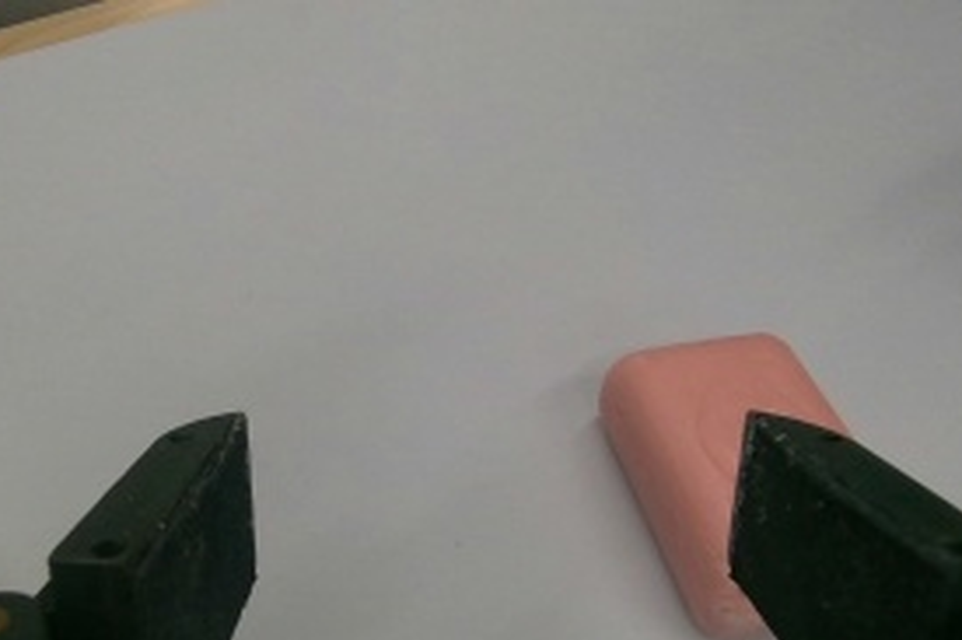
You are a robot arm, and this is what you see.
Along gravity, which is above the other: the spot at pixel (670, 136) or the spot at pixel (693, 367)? It's the spot at pixel (693, 367).
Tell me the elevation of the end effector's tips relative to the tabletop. I'd estimate 8.4 cm.
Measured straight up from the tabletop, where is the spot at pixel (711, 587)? Its height is 1.9 cm.
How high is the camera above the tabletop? It's 17.9 cm up.
